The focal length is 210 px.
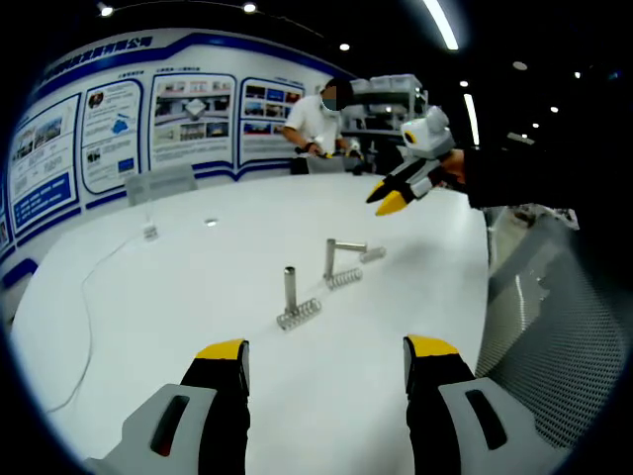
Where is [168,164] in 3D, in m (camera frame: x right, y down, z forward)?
(-1.504, -0.769, 1.548)

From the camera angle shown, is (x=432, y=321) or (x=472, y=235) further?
(x=472, y=235)

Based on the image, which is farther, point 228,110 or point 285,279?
point 228,110

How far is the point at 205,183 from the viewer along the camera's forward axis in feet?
6.39

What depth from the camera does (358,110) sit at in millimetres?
2482

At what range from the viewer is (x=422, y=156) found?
0.30 metres

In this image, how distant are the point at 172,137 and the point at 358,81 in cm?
230.2

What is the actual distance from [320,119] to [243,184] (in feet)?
2.67

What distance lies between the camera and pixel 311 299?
0.819ft

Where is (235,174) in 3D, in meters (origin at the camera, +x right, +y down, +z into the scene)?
(-0.991, -0.789, 2.185)

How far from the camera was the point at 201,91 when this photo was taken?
145.0 cm

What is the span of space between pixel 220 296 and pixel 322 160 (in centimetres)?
144.2

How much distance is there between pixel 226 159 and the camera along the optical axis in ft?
6.66

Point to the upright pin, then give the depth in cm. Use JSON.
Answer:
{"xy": [289, 288], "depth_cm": 21.0}

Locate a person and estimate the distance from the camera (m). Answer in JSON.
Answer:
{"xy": [316, 119], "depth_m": 1.356}

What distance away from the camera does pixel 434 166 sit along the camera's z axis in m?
0.27

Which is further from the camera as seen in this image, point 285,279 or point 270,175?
point 270,175

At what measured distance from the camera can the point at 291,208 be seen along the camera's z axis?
620 mm

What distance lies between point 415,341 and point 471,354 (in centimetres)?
15.7
